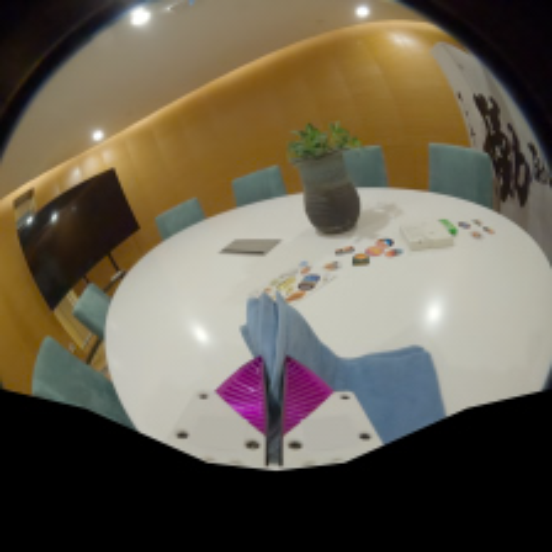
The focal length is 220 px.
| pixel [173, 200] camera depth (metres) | 3.02 |
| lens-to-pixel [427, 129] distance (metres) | 1.50 |
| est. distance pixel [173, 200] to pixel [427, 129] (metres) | 3.71 |
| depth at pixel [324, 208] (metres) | 0.66 |
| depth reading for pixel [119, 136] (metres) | 2.15 |
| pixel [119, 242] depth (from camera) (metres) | 2.39 |
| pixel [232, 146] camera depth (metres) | 2.73 |
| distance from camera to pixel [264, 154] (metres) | 2.74 |
